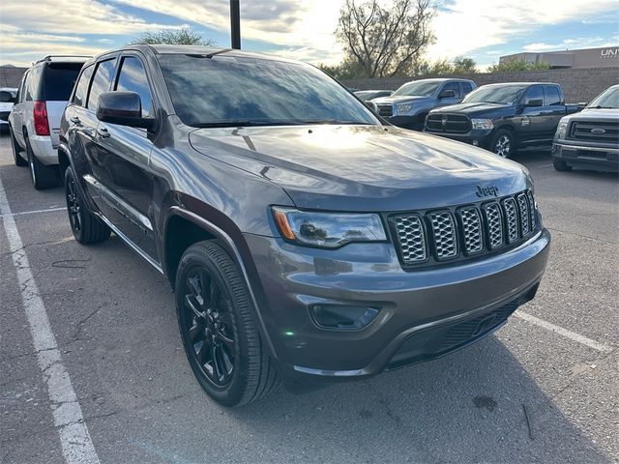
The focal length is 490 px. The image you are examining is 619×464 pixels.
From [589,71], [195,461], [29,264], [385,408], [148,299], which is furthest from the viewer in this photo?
[589,71]

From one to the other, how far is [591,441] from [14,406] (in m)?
2.90

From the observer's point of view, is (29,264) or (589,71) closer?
(29,264)

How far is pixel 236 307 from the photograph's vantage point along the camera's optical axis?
2.21 meters

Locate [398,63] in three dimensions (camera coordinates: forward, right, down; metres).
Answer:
(39.34, 7.13, -13.46)

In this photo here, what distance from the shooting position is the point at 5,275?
440cm

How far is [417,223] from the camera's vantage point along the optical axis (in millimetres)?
2105

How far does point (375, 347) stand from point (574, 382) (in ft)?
5.01

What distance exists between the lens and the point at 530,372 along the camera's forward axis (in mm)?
2924

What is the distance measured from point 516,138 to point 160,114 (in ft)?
32.2

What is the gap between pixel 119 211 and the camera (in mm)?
3674

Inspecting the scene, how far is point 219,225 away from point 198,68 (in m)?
1.55

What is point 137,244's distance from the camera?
3504mm

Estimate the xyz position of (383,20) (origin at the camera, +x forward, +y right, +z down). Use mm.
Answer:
(38000, 5698, -16274)

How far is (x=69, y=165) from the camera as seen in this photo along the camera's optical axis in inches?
199

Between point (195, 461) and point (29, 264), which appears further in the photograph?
point (29, 264)

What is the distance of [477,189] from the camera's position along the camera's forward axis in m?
2.33

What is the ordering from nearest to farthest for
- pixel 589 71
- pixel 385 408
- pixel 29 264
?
pixel 385 408 < pixel 29 264 < pixel 589 71

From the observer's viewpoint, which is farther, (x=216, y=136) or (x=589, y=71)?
(x=589, y=71)

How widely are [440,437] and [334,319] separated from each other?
92cm

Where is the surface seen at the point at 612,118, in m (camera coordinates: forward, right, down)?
(8.77, 5.39, -2.02)

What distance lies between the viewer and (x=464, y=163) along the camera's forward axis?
2.60 m

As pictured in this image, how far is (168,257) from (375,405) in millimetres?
1446
